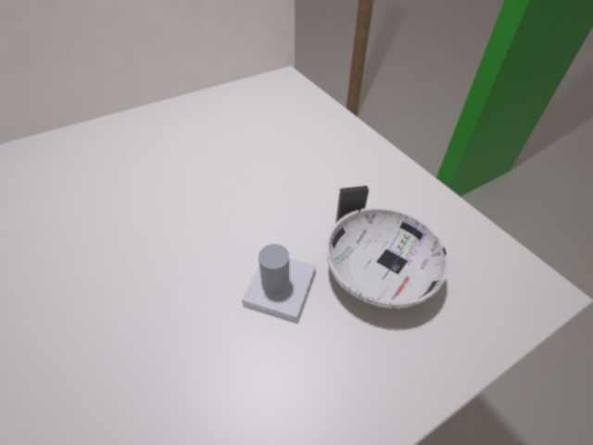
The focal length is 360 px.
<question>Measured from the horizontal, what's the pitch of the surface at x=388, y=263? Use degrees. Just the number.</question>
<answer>0</answer>
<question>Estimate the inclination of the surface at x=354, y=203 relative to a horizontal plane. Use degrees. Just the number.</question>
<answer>90</answer>
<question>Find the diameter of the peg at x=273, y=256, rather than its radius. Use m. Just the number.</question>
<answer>0.040</answer>
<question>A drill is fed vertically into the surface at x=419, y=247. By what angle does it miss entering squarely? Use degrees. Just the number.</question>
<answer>42</answer>
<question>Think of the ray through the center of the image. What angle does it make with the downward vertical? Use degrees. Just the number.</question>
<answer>42</answer>
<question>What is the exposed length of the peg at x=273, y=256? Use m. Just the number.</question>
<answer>0.062</answer>
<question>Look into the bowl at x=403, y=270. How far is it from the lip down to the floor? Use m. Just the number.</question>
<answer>0.040</answer>
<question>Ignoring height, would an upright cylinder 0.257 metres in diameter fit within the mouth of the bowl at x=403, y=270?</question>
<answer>no</answer>
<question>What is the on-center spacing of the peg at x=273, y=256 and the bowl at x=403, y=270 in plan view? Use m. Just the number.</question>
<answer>0.157</answer>
